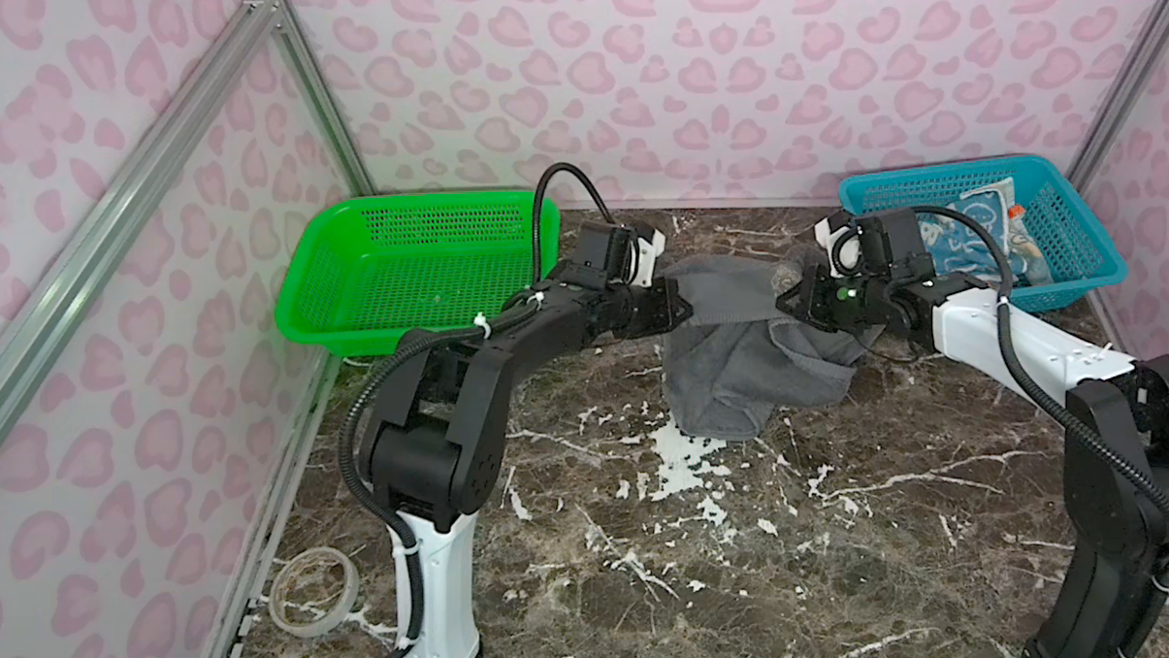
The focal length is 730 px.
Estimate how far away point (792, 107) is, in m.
1.12
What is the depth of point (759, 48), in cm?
104.8
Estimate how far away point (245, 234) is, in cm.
94.4
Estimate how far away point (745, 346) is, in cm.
97.8
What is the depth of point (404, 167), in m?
1.20
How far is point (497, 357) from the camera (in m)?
0.56
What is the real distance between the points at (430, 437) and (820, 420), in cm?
57.4
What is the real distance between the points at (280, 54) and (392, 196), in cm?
30.7
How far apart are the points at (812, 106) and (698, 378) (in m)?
0.46
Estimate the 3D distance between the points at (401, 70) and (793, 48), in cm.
57.6
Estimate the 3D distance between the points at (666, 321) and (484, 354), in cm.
35.2
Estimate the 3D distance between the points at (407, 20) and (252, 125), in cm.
24.5
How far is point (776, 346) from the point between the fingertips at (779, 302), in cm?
6.3
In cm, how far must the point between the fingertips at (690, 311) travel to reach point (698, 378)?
9.2
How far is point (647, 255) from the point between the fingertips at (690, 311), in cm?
10.9
